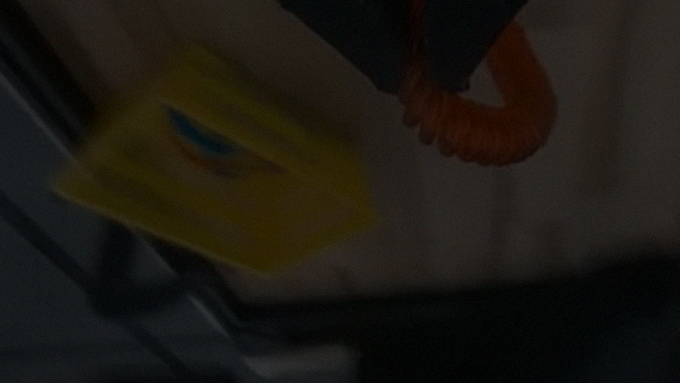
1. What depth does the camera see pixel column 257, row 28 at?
379 mm
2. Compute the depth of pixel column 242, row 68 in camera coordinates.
406 mm
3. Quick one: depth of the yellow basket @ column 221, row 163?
467 mm
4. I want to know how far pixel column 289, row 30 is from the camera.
379 mm
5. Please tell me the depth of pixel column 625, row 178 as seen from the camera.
478 mm
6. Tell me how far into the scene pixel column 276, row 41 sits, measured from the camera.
385 mm
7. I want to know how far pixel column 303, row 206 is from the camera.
476 mm
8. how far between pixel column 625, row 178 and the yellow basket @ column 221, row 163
284 mm
